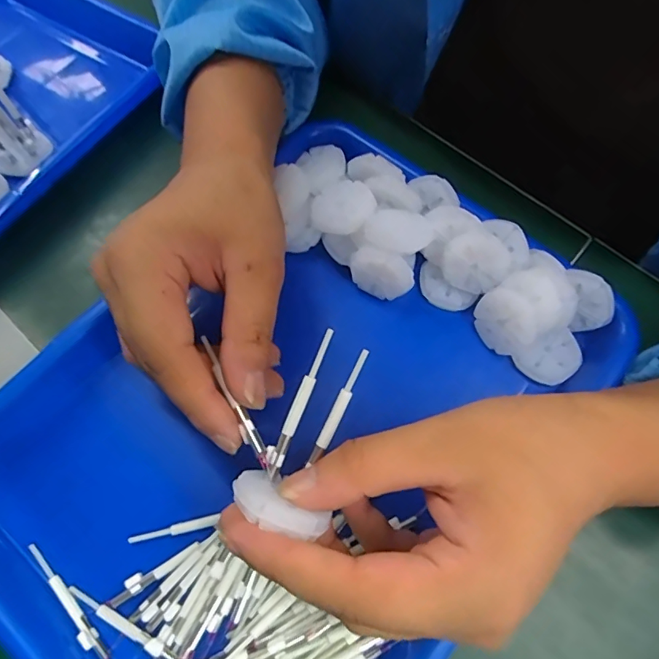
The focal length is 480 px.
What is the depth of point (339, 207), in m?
0.288
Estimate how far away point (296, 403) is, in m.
0.191
